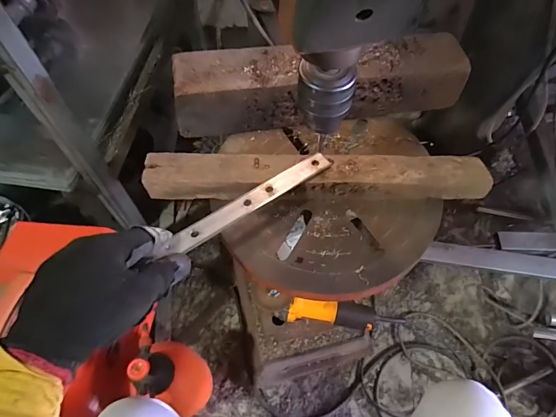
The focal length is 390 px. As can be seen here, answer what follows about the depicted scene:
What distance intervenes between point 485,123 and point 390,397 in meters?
0.84

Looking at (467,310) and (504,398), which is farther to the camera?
(467,310)

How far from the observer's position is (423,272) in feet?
3.60

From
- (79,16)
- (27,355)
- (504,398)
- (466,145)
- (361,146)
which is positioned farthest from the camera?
(79,16)

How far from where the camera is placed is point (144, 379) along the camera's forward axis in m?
0.67

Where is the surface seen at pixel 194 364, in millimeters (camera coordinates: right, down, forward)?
(-169, 323, 828)

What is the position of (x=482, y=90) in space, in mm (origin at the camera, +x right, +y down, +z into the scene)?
(600, -346, 1094)

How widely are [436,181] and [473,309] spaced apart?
2.338 ft

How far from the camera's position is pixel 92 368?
0.72 m

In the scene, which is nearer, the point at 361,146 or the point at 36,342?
the point at 36,342

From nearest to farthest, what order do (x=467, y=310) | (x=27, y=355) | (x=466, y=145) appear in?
(x=27, y=355) → (x=467, y=310) → (x=466, y=145)

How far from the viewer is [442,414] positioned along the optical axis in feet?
1.62

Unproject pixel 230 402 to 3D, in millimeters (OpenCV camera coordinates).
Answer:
(-110, 459, 942)

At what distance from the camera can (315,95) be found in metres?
0.38

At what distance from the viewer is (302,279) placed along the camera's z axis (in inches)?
18.21

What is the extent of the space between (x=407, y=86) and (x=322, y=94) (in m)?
0.23

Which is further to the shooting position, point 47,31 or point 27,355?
point 47,31

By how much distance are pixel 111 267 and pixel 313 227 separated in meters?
0.23

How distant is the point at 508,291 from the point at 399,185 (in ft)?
2.66

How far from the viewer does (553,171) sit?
40.68 inches

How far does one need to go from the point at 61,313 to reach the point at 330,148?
0.38m

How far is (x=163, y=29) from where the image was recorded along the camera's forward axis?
1108 mm

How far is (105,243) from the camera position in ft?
1.24
